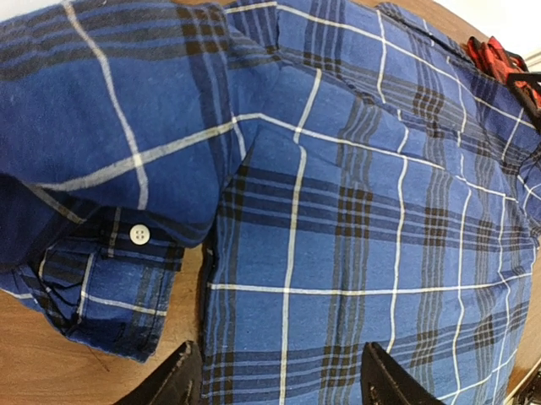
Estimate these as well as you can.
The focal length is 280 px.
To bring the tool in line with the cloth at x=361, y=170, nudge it right.
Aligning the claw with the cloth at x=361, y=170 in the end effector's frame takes 67 mm to the right and 23 mm up.
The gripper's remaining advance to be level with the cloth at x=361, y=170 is 159 mm.
